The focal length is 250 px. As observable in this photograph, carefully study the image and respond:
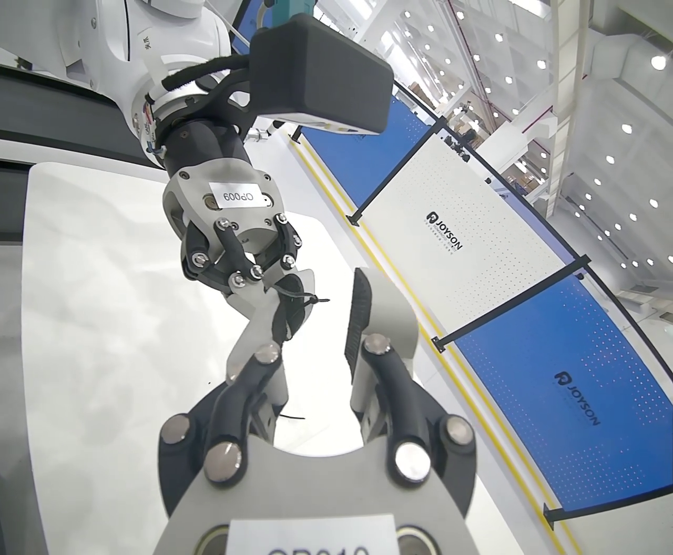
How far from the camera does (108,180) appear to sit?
367 mm

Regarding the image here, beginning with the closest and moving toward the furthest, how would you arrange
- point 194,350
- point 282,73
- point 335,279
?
point 282,73, point 194,350, point 335,279

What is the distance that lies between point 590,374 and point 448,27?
5204 millimetres

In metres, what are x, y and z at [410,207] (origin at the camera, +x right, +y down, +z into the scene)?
(0.518, -0.388, 1.705)

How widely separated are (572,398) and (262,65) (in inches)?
85.36

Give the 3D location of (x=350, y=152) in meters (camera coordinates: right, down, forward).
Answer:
(0.121, -0.803, 1.796)

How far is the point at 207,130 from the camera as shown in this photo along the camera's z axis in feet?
0.536

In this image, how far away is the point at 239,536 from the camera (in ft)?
0.137

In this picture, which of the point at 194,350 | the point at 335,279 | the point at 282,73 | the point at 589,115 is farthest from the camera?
the point at 589,115

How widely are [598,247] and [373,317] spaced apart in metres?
7.683

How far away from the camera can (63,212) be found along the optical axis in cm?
29.8

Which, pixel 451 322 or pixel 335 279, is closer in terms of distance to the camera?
pixel 335 279

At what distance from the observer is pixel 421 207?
5.487 ft

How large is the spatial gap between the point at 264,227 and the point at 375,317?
110 millimetres

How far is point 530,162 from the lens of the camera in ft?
16.361

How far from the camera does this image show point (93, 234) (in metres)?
0.308

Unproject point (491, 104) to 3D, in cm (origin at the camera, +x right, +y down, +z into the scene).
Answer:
(314.7, -319.4, 488.3)

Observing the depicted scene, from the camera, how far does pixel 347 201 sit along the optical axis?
1868mm

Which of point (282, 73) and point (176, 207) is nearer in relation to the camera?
point (282, 73)

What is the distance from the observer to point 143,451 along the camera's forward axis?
0.223 meters

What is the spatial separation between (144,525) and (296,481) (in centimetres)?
27.1

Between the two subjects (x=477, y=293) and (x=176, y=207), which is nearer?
(x=176, y=207)

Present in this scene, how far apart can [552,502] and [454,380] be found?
3.833ft
